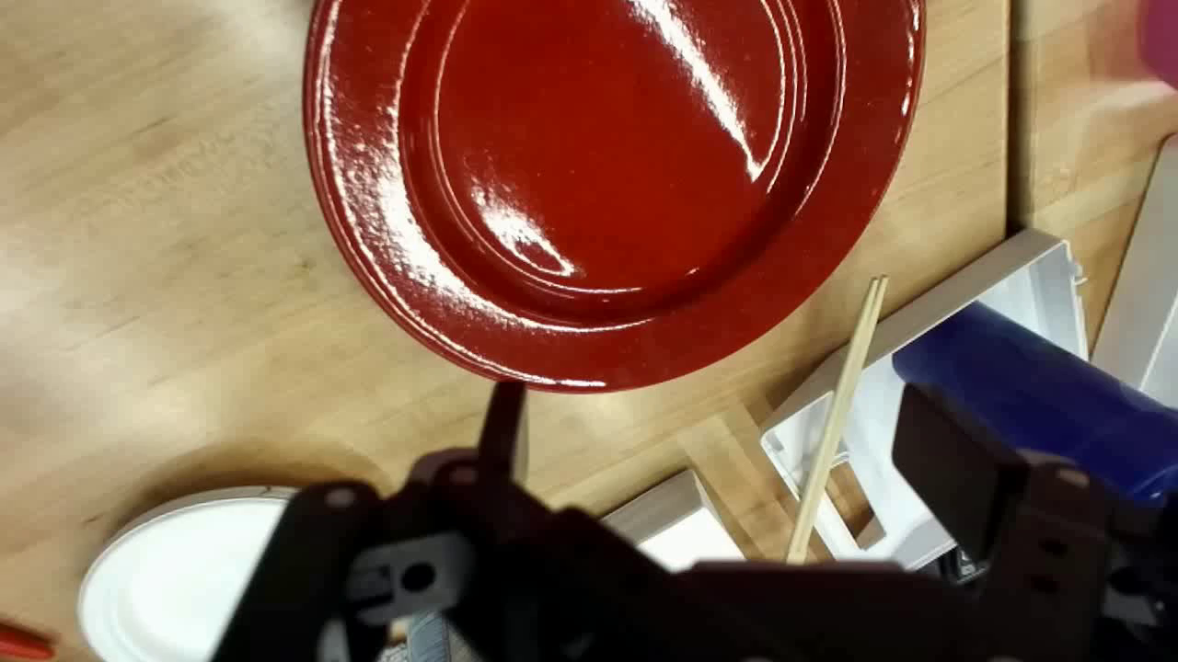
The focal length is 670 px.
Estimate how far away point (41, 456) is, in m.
0.311
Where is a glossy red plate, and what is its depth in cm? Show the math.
Position in the image: (606, 137)
Endpoints: (317, 197), (882, 197)
Span in the image = 882 - 317 = 565 px
True span ≈ 25.0 cm
Distance = focal length * true span / span in the image = 670 * 25.0 / 565 = 29.6 cm
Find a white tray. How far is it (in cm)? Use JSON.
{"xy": [930, 322], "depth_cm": 38.2}
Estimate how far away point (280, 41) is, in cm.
24.8
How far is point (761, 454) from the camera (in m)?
0.437
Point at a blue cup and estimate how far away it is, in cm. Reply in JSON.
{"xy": [1039, 387], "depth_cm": 33.5}
